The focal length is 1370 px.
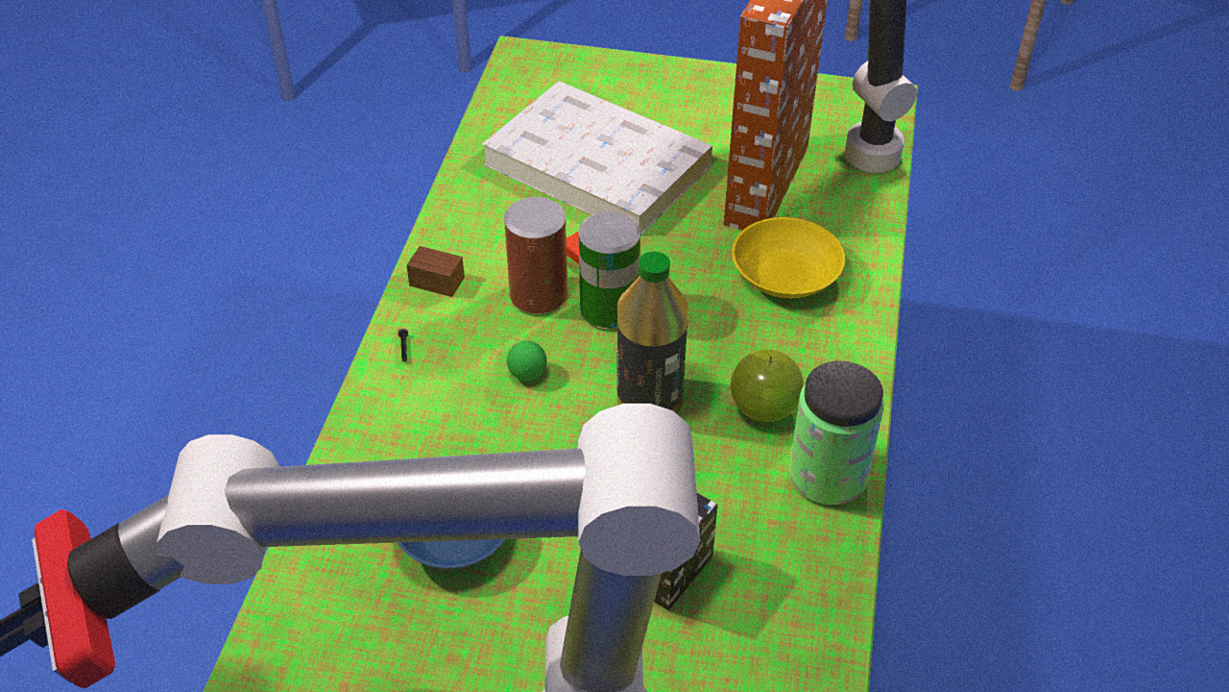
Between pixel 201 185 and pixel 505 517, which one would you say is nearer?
pixel 505 517

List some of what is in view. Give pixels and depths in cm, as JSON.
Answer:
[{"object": "can", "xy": [536, 255], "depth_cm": 146.9}, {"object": "box", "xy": [771, 104], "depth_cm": 149.4}]

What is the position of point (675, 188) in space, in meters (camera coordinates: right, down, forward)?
(0.074, -0.190, 1.662)

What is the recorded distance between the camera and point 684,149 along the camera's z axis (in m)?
1.689

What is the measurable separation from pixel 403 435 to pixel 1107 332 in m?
1.500

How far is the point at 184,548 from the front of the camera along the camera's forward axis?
1037 millimetres

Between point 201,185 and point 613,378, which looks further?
point 201,185

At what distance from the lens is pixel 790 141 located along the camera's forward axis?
161.5 centimetres

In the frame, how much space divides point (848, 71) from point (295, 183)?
1198 mm

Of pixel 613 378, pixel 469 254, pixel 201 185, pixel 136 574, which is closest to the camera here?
pixel 136 574

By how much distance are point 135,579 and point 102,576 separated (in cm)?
2.5

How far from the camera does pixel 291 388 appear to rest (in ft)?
7.673

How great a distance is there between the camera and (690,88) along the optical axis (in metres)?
1.831

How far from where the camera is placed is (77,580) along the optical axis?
1.040m

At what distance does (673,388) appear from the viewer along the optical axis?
1401mm

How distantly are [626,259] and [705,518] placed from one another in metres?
0.329

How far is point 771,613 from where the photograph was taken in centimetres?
127.1

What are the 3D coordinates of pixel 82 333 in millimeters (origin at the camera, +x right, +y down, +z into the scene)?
(-941, -23, 2428)
